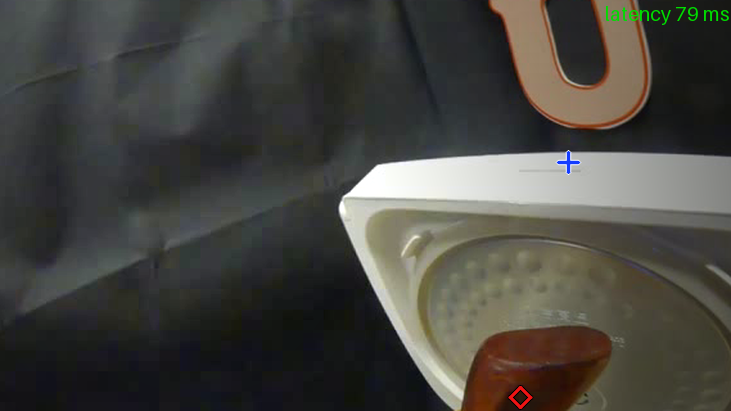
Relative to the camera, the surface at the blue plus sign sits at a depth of 5 in.
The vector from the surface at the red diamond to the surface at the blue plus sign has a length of 4 in.
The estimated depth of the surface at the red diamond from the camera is 3 in.
